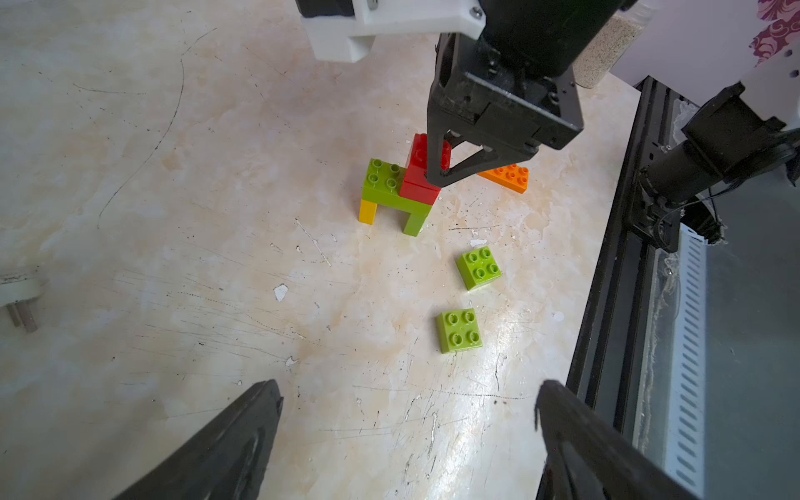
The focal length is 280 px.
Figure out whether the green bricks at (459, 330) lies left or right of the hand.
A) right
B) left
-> A) right
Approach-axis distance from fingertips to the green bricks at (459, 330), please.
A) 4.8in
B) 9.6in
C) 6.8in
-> A) 4.8in
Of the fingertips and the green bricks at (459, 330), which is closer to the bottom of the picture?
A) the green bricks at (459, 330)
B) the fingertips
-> B) the fingertips
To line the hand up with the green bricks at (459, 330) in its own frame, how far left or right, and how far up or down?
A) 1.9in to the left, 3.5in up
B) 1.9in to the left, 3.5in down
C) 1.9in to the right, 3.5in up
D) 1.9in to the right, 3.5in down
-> D) 1.9in to the right, 3.5in down
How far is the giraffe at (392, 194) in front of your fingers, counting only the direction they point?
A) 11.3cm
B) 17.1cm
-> B) 17.1cm
